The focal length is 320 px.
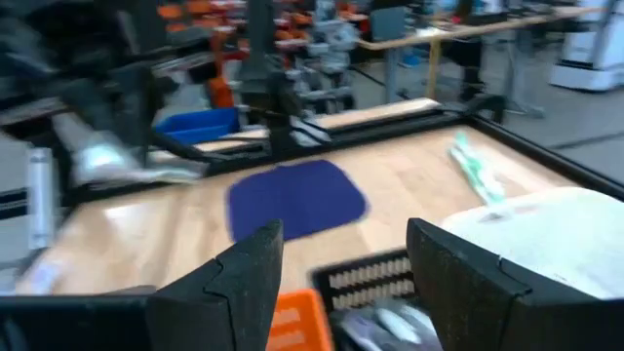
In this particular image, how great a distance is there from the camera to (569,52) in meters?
2.886

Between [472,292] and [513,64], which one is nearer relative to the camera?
[472,292]

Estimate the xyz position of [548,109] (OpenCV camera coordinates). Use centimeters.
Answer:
(200.0, -56.8, 264.5)

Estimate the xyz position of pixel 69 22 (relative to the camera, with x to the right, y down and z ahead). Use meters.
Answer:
(-0.166, -0.105, 0.212)

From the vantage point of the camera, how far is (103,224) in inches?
18.64

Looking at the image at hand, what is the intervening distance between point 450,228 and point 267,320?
21.6 cm

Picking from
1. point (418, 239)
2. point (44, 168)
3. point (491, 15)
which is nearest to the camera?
point (418, 239)

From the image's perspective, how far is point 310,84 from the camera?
2135 mm

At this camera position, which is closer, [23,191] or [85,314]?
[85,314]

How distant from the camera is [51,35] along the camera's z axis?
8.35 inches

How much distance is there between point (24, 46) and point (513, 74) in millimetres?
3138

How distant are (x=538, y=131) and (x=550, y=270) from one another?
2.528 meters

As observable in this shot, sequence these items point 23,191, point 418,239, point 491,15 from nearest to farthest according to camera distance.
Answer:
point 418,239
point 23,191
point 491,15

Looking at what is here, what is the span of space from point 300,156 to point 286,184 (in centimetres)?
8.9

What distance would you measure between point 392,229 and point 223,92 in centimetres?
231.0

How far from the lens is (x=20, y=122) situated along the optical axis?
24.1 centimetres

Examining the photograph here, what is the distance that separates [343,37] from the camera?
2.009m

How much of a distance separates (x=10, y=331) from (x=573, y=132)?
295.5cm

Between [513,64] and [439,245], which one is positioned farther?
[513,64]

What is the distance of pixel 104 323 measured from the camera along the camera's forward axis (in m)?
0.035

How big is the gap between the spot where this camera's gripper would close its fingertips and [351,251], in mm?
270

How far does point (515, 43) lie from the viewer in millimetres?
2520

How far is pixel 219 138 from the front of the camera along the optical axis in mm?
709

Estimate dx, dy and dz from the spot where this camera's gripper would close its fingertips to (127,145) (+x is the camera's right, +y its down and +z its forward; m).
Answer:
(-0.150, -0.042, 0.125)

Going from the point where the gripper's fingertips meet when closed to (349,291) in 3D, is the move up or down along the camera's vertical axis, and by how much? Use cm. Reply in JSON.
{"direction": "down", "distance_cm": 8.4}

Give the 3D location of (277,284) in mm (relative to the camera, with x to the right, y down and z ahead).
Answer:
(-11, 32, 93)

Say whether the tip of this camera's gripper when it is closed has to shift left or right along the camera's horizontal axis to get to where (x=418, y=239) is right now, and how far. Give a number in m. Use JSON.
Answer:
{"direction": "right", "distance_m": 0.021}
